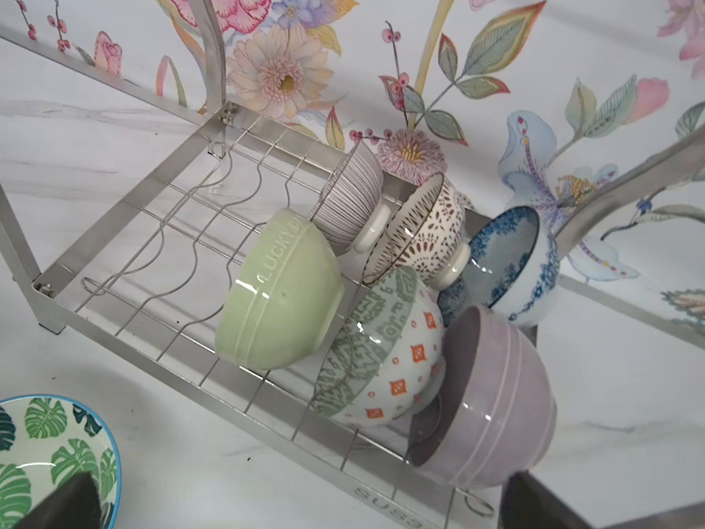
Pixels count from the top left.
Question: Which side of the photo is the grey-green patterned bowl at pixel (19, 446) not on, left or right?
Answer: right

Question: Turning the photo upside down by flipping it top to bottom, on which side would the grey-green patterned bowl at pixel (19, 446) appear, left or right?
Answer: left

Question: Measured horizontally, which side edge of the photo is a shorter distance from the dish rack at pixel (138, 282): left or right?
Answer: left

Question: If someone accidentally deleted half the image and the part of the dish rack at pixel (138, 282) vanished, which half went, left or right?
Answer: left

